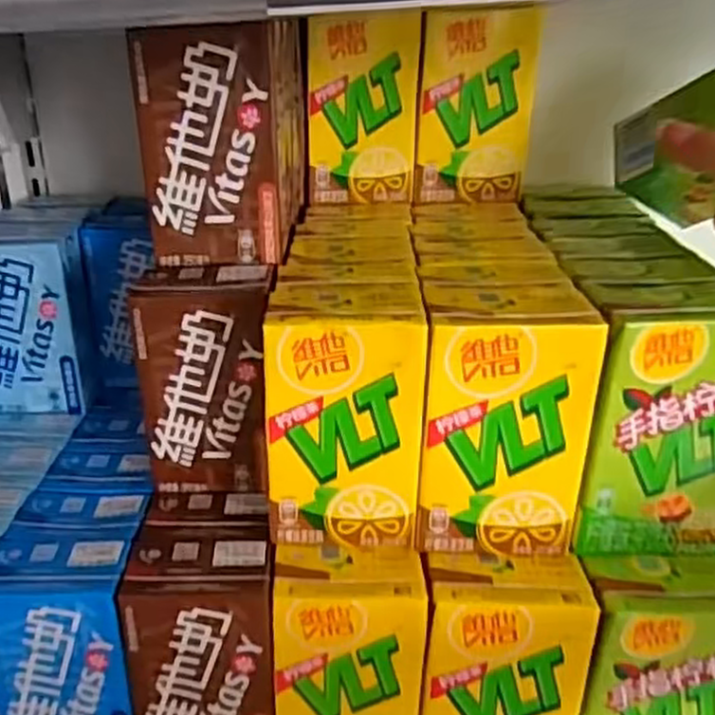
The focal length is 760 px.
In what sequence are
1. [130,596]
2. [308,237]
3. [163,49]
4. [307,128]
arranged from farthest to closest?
1. [307,128]
2. [308,237]
3. [163,49]
4. [130,596]

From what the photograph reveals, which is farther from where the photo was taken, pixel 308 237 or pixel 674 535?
pixel 308 237

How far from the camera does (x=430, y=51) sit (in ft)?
1.501

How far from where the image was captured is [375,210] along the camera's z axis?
1.590ft

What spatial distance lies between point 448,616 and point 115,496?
0.178 metres

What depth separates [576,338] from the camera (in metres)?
0.297

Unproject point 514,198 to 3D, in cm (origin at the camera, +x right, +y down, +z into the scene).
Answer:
(9.3, -9.5, 49.0)

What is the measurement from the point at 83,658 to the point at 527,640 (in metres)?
0.189

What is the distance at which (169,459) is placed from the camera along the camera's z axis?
0.364m

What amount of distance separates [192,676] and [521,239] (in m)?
0.273

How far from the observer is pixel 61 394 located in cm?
44.3

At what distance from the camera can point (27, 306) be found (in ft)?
1.380

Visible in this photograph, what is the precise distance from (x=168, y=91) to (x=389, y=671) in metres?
0.273

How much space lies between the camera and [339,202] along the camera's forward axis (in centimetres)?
49.1

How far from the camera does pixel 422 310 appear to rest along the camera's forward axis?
305 millimetres

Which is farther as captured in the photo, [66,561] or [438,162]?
[438,162]

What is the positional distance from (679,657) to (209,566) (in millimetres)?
196

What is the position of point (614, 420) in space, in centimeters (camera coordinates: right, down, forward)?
(9.9, 2.6, 31.2)

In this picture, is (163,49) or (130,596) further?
(163,49)

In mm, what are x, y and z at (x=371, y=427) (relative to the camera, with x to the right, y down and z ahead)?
(5, 29, 312)

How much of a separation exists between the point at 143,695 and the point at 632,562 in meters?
0.221

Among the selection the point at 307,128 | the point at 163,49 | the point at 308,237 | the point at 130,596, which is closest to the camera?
the point at 130,596

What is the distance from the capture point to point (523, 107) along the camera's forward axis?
470 mm
